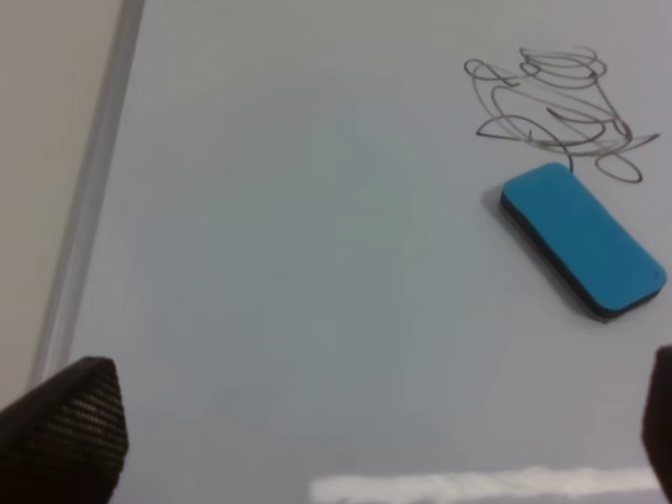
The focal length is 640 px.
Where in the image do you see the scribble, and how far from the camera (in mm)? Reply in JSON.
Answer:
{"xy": [554, 110], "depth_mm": 463}

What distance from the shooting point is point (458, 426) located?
1.083 ft

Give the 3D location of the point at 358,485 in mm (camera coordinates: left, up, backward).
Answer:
(-11, -115, -312)

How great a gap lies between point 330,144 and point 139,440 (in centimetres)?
23.2

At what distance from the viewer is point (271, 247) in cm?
40.5

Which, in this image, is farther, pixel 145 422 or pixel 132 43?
pixel 132 43

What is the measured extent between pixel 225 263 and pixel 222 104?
140mm

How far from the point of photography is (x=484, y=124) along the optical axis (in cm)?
45.8

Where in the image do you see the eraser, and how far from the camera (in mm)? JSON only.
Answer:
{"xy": [583, 238], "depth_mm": 383}

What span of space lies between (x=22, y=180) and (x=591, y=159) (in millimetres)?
378

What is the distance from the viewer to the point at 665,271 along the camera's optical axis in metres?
0.37

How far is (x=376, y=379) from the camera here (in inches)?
13.69

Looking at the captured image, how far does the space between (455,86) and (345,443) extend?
28.1cm

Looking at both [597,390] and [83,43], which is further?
[83,43]

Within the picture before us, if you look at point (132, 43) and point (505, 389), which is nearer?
point (505, 389)

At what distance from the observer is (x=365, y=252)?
1.315 feet

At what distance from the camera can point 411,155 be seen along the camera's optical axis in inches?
17.49

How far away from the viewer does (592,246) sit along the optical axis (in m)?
0.38

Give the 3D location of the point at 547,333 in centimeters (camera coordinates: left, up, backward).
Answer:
(-12.0, -4.8, -36.3)
